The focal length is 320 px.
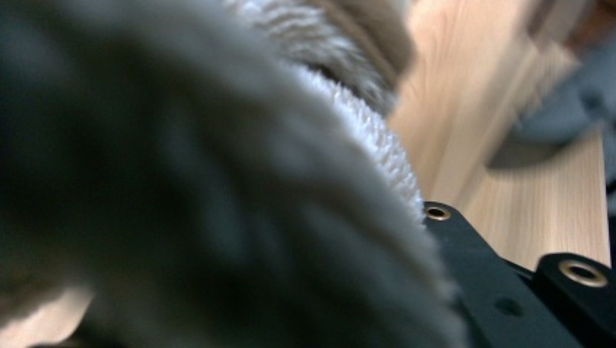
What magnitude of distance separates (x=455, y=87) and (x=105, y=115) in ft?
0.81

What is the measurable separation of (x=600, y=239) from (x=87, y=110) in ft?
0.71

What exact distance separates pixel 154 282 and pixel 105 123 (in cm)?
2.8

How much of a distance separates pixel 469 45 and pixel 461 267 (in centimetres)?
27.2

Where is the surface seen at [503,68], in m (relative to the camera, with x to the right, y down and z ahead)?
(0.157, -0.085, 0.252)

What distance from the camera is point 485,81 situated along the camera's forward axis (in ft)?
0.80

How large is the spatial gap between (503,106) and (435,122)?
54 mm

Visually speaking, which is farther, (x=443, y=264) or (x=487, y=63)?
(x=487, y=63)

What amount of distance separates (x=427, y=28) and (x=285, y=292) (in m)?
0.31

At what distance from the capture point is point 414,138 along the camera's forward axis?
211 mm

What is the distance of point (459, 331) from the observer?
5.5 cm

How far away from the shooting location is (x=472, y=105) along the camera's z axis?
0.752 ft

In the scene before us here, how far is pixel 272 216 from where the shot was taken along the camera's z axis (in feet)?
0.19

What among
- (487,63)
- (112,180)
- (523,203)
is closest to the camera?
(112,180)

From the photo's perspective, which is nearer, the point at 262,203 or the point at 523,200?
the point at 262,203

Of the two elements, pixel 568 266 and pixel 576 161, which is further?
pixel 576 161

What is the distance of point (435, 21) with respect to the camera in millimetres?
305

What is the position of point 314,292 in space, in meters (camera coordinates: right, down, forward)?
(0.001, 0.022, 0.058)

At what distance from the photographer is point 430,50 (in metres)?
0.28

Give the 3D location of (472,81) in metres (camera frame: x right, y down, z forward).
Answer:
(0.129, -0.072, 0.245)

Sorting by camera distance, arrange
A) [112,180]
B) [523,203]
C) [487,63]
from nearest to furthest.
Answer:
1. [112,180]
2. [523,203]
3. [487,63]

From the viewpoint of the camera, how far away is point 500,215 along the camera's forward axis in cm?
17.0

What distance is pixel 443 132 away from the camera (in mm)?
212
